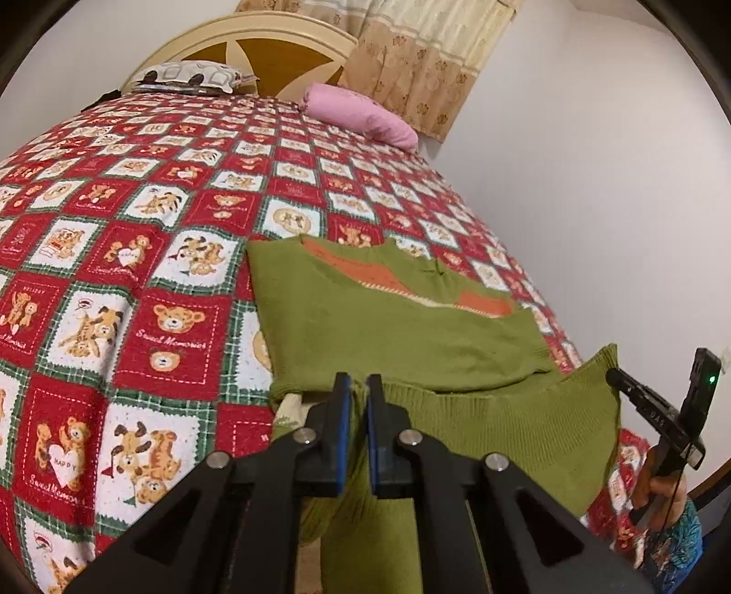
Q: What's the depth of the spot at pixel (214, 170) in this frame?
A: Roughly 364 mm.
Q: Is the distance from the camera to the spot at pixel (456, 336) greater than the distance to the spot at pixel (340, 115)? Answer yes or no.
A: No.
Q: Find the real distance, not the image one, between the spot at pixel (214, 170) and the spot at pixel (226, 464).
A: Roughly 446 mm.
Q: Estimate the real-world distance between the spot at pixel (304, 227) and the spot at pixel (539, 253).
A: Roughly 1560 mm.
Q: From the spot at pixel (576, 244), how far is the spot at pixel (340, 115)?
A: Roughly 1353 mm.
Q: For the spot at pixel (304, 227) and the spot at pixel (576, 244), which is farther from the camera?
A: The spot at pixel (576, 244).
